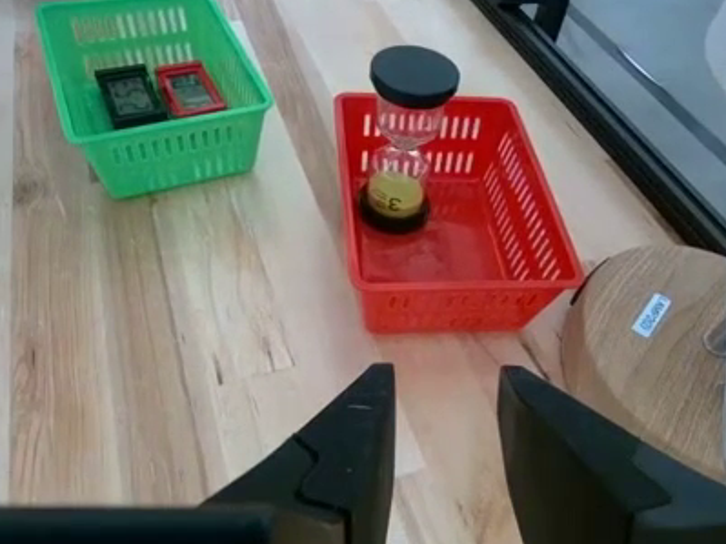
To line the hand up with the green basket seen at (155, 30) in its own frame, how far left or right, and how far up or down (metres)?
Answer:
left by 0.181 m, then up by 0.082 m
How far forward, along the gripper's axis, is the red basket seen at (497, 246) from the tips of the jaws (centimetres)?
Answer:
about 25.9 cm
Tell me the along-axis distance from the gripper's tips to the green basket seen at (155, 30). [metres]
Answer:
about 0.364 m
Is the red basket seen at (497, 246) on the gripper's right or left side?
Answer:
right
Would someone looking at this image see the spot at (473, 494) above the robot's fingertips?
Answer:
no
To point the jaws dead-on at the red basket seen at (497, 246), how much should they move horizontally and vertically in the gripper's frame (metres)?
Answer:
right by 0.055 m, then down by 0.049 m
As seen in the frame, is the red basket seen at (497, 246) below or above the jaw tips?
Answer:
above
